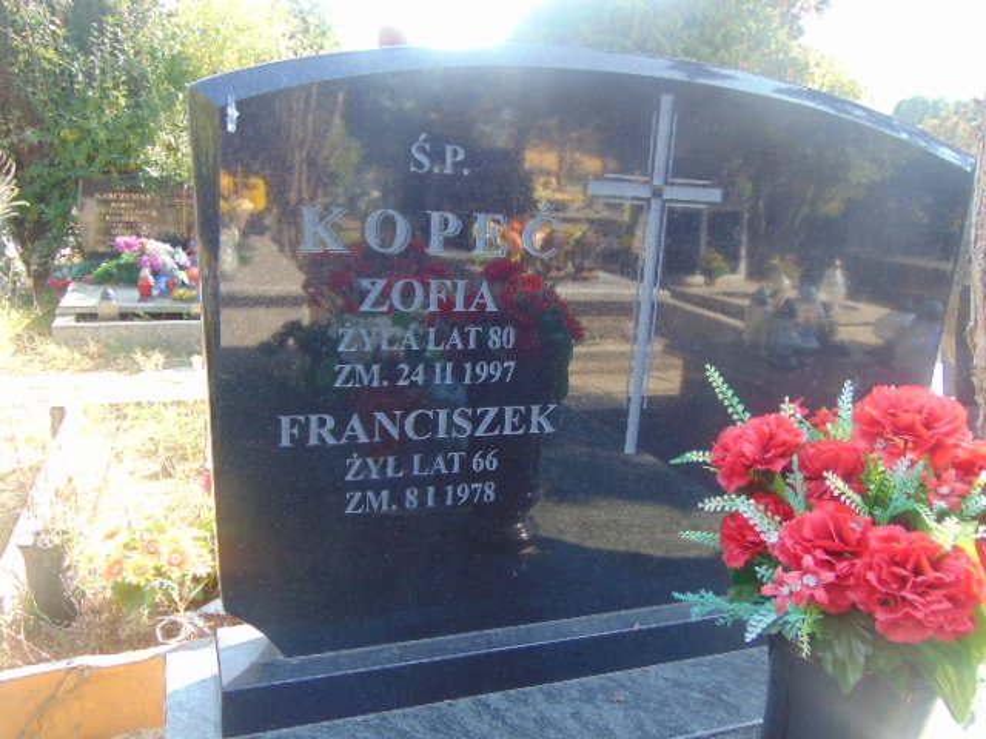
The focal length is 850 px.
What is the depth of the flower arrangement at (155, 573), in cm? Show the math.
Endpoints: (96, 568), (216, 568)
Actual size: about 20.7 cm
Size in the image = 216 - 96 = 120 px
Depth = focal length * actual size / size in the image = 850 * 20.7 / 120 = 146.6 cm
